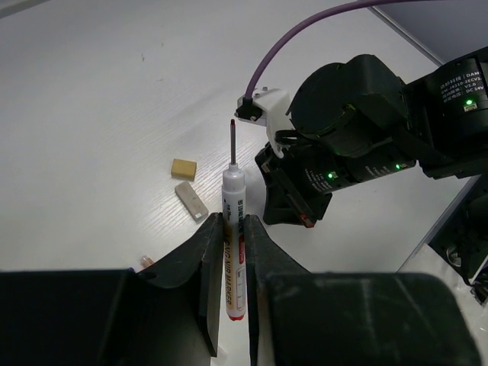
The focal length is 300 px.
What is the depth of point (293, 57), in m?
0.541
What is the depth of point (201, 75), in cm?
49.3
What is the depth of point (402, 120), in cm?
20.6
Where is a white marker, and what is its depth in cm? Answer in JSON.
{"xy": [232, 179], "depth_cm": 13.4}
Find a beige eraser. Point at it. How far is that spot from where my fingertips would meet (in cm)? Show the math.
Where the fingertips would meet: pixel (234, 219), depth ~ 14.9 cm
Beige eraser: pixel (184, 169), depth ~ 41.2 cm
Forward = object depth - fingertip depth = 41.2 - 14.9 = 26.3 cm
Right of the fingertips ~ -8.0 cm
Down from the fingertips ~ -4.1 cm
Straight-line distance = sqrt(forward**2 + right**2 + down**2) = sqrt(26.3**2 + (-8.0)**2 + (-4.1)**2) = 27.8 cm
